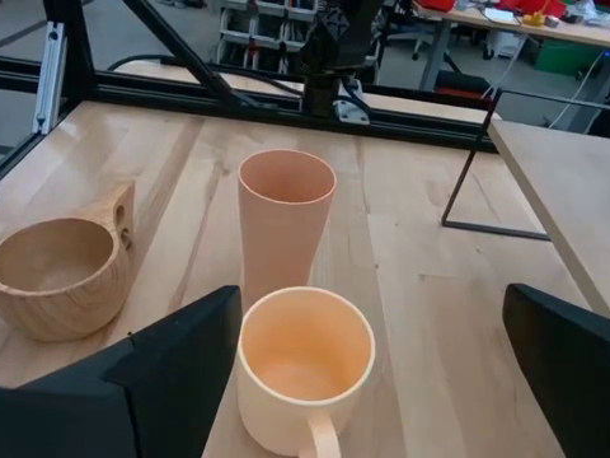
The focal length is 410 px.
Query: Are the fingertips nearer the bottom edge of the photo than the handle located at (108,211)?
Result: yes
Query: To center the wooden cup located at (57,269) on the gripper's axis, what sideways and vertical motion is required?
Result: 24.8 centimeters to the left; 9.8 centimeters down
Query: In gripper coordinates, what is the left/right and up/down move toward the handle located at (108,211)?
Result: 20.4 centimeters to the left; 5.2 centimeters down
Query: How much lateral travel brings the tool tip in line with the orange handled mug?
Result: 3.1 centimeters to the left
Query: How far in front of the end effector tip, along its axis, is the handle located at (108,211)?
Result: 23.8 centimeters
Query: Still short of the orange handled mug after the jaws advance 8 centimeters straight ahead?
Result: yes
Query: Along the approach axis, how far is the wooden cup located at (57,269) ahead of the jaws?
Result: 22.0 centimeters
